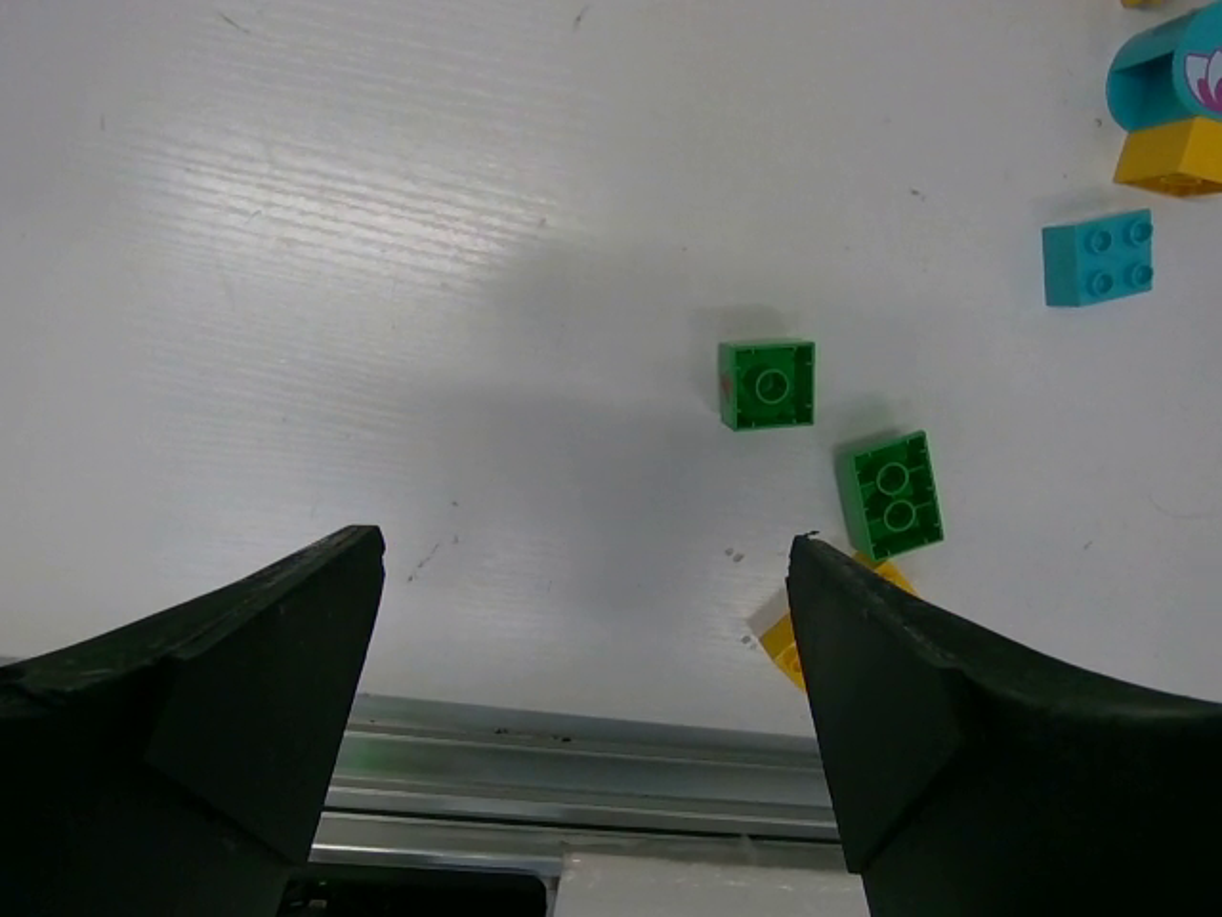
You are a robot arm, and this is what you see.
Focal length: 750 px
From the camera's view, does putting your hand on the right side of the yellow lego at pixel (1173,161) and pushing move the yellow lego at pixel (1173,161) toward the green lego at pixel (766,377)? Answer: yes
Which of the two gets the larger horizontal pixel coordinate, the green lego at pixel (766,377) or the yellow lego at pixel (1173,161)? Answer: the yellow lego
